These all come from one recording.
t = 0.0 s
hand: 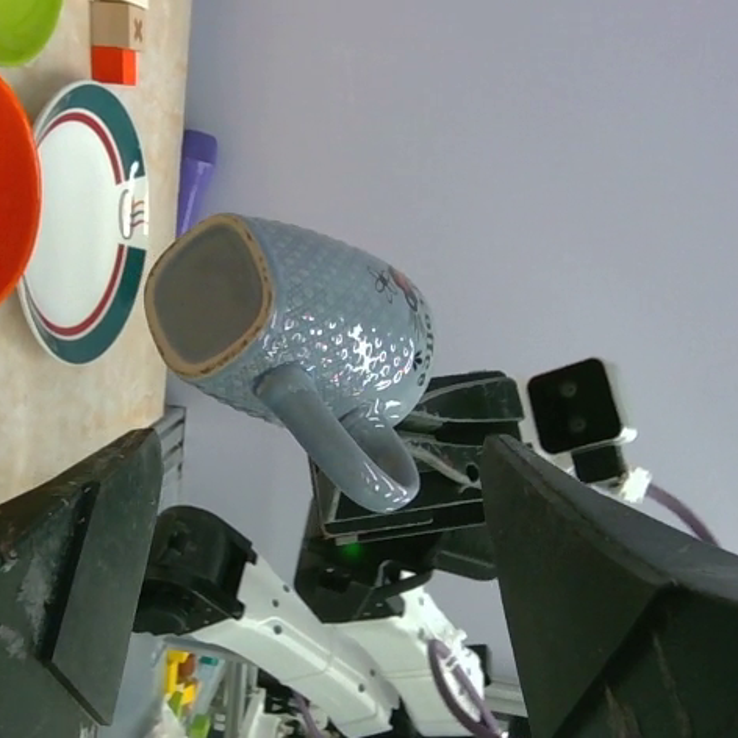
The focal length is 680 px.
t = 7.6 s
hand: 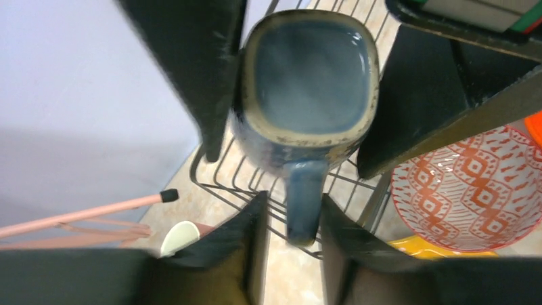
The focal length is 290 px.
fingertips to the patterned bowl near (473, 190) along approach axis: 0.078 m.
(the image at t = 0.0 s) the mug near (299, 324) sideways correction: Left: 0.005 m.
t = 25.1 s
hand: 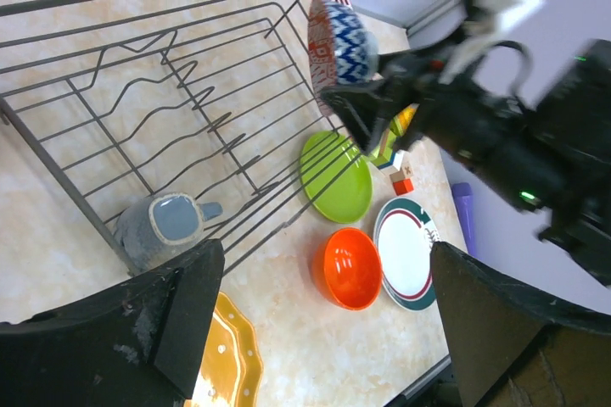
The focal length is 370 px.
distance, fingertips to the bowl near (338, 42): 0.237 m.
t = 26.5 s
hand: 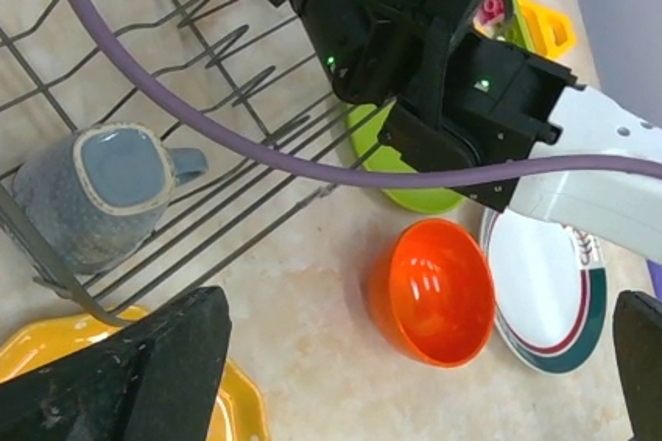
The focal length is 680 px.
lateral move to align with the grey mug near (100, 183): Left: 0.138 m.
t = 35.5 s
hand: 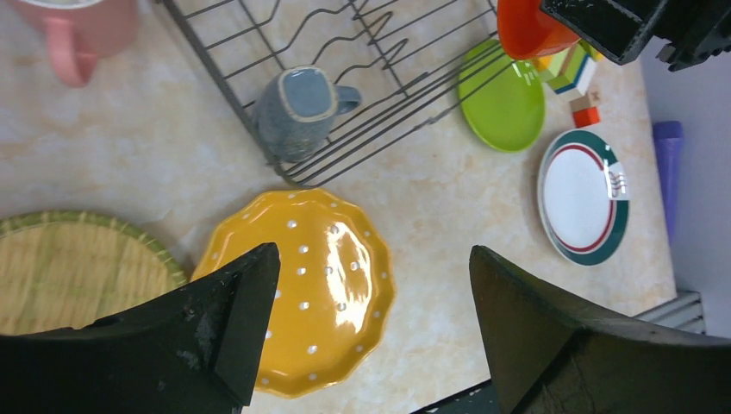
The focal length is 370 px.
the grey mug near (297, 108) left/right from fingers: Left: 0.054 m.
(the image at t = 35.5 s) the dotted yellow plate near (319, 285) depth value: 0.373 m.
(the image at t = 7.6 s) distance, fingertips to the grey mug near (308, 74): 0.076 m.
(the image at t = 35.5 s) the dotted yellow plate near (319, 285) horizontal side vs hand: Left.
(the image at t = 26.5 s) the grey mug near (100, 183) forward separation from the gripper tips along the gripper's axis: 0.119 m.
